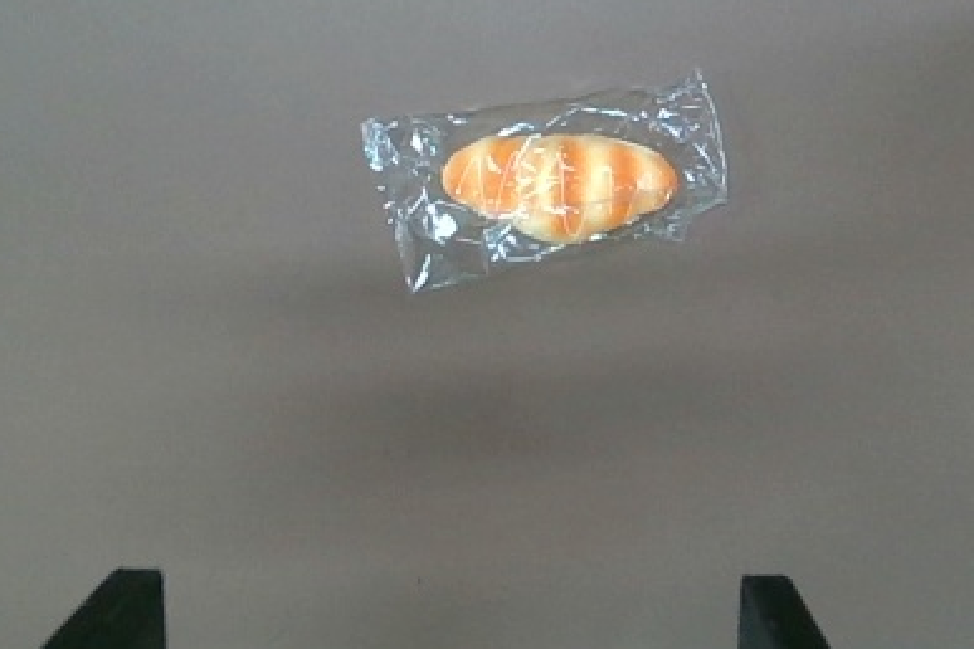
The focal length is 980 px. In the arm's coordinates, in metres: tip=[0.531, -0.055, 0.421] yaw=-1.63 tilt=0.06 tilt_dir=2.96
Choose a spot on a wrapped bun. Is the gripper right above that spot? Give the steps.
Wrapped bun: pixel (559, 179)
Where the gripper would land: (496, 167)
Offset right in the image ~ 0.034 m
Offset up in the image ~ -0.006 m
Image right, in the arm's axes = (cos(yaw), sin(yaw)) = (cos(-1.63), sin(-1.63)) = (-0.059, -0.998)
Image up, in the arm's axes = (-sin(yaw), cos(yaw)) = (0.998, -0.059)
Move = offset right * image right + offset up * image up = 0.034 * (-0.059, -0.998) + (-0.006) * (0.998, -0.059) = (-0.008, -0.034) m
Target = tip + move = (0.531, -0.055) + (-0.008, -0.034) = (0.523, -0.089) m
Length of the move = sqrt((-0.008)**2 + (-0.034)**2) = 0.035 m
Lined up (within 0.02 m)? 0.035 >= 0.02, so no
